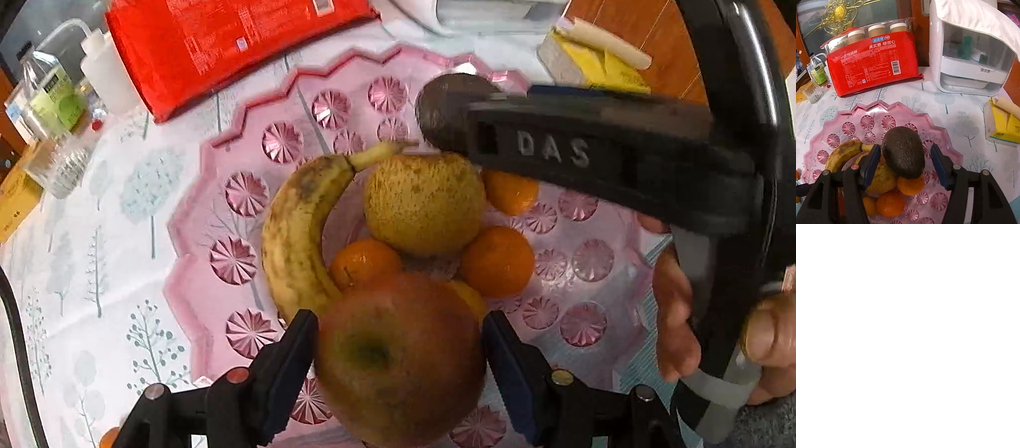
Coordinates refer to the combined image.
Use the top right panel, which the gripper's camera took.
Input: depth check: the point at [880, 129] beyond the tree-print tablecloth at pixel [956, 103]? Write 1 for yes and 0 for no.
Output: 0
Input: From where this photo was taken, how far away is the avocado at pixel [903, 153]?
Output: 10.8 cm
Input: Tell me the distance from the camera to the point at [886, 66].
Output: 27.9 cm
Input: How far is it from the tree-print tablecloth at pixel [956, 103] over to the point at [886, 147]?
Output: 22.7 cm
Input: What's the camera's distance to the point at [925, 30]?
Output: 30.2 cm
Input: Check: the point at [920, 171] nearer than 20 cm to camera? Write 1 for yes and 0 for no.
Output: 1
